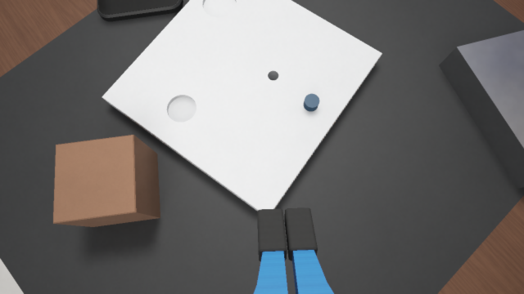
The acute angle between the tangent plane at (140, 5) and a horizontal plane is 0°.
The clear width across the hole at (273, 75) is 0.8 centimetres.
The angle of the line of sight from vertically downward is 16°.
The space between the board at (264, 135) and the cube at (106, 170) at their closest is 0.9 centimetres.
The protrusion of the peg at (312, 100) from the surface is 0.8 centimetres.
